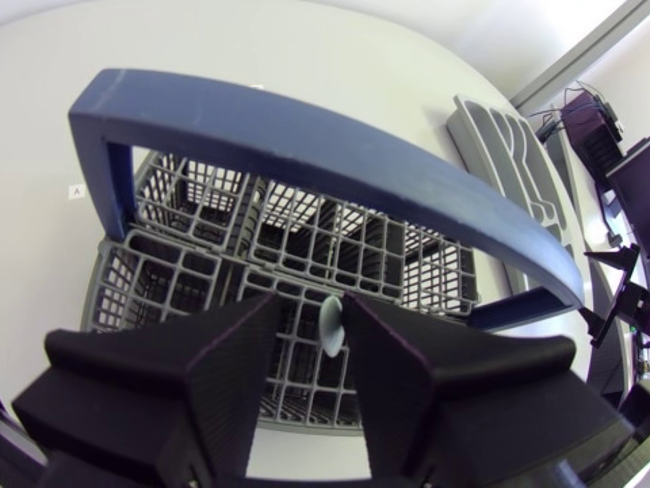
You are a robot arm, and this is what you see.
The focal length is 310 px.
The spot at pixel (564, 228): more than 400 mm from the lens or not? Yep
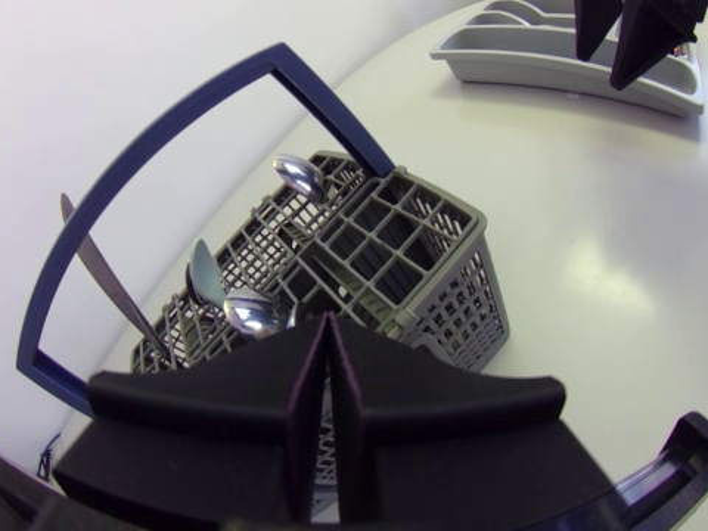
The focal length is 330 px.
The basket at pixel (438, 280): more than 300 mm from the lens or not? Nope
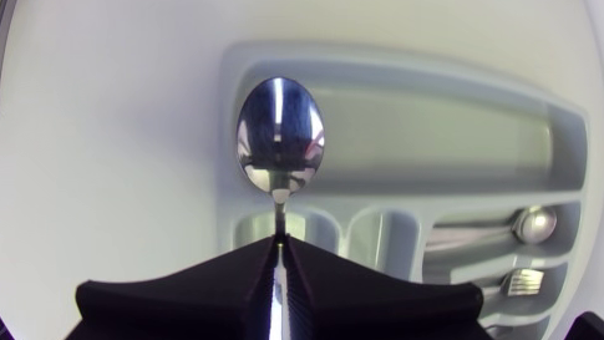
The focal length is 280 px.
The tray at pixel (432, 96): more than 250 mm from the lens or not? Nope
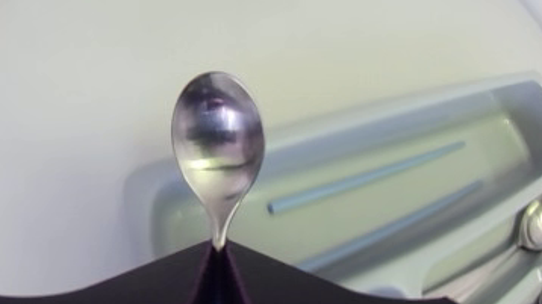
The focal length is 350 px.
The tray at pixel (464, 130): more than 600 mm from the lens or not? Nope
